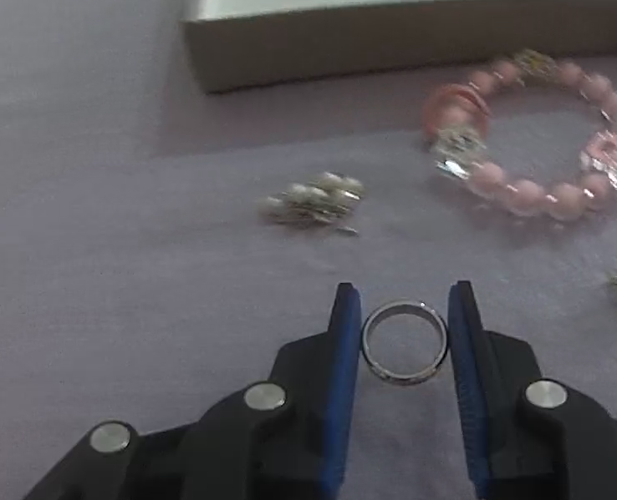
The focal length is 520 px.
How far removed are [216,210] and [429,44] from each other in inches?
4.16

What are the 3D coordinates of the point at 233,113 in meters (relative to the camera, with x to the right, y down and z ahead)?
(-0.030, -0.053, 0.196)

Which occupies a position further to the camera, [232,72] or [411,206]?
[232,72]

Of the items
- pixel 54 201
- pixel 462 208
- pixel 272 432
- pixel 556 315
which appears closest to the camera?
pixel 272 432

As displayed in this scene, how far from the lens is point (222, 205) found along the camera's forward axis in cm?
17.2

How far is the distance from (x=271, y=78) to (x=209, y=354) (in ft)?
0.37

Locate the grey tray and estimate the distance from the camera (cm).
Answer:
[475,39], 18.8 cm

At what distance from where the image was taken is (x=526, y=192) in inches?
5.92

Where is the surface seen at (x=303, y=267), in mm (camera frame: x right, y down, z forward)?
(-1, 5, 156)

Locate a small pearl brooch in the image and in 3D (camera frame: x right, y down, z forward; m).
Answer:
(316,202), at (0.003, -0.015, 0.164)

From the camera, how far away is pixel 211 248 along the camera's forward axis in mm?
163

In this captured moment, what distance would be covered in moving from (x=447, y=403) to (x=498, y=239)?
56 millimetres

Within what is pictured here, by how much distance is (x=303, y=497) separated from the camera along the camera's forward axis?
6.8cm

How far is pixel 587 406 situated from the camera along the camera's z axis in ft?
0.22

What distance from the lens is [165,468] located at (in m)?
0.07

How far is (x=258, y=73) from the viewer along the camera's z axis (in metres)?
0.20

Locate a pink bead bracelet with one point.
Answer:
(533, 138)

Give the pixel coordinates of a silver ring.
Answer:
(405, 342)

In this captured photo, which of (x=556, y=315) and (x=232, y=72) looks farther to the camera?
(x=232, y=72)

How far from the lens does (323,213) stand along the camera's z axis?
0.539 ft

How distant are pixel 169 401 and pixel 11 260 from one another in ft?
0.28
